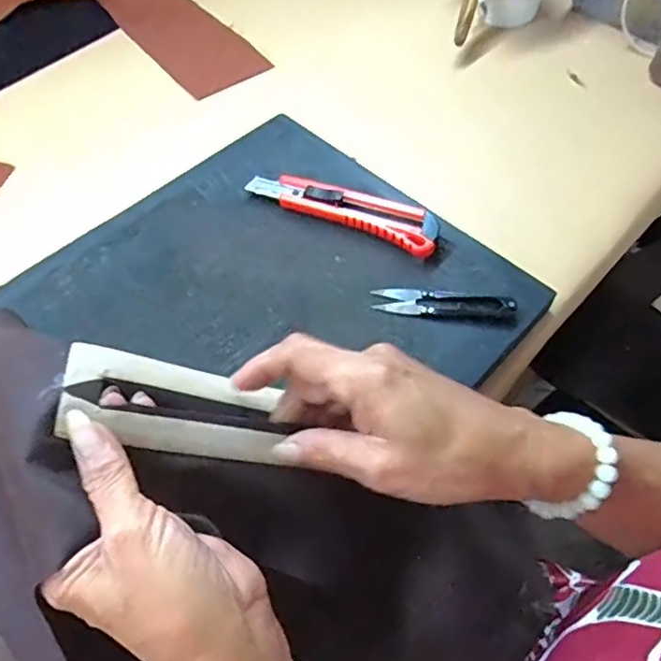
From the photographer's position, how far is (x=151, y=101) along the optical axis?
57.6 centimetres

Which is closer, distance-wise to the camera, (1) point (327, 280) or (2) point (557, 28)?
(1) point (327, 280)

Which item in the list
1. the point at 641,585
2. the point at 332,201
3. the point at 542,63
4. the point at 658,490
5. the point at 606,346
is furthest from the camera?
the point at 606,346

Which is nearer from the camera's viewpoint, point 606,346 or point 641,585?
point 641,585

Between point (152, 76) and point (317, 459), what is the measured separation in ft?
1.598

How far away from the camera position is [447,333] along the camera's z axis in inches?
16.12

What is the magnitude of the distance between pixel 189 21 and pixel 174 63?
61mm

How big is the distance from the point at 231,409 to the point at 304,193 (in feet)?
0.759

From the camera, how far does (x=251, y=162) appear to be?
499 millimetres

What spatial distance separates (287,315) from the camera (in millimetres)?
416

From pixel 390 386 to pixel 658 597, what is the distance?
0.130m

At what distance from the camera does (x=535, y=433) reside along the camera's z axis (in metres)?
0.254

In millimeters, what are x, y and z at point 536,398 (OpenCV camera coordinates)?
(261, 87, 737)

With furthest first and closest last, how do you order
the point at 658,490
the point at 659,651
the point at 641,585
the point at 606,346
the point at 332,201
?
the point at 606,346 > the point at 332,201 > the point at 658,490 > the point at 641,585 > the point at 659,651

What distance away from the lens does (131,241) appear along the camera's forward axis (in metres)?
0.445

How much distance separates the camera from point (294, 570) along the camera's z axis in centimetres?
29.0

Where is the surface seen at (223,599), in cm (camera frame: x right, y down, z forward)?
(-3.9, 9.9, 21.3)

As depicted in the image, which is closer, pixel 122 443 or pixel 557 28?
pixel 122 443

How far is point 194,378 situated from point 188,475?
45 millimetres

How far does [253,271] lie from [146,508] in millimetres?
242

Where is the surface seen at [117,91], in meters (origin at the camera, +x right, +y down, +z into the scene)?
(-0.212, -0.238, 0.580)

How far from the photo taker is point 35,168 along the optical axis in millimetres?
516

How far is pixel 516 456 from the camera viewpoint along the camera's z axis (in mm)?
242
